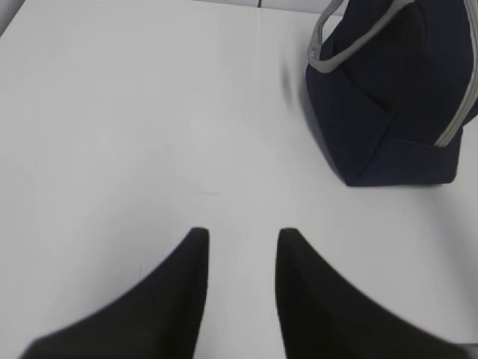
Question: Please tell me if, in the camera image, the end effector must shift up or down to be aimed at the zipper at (470, 96).
Answer: Go up.

Question: Measure how far the bag at (392, 78) is from the gripper's fingertips. Roughly is fine.
Answer: Around 29 centimetres to the bag at (392, 78).

Question: how much do we shift the wrist sideways to center the fingers on the zipper at (470, 96)
Roughly is fine.
Answer: 20 centimetres to the right to line up with the zipper at (470, 96).

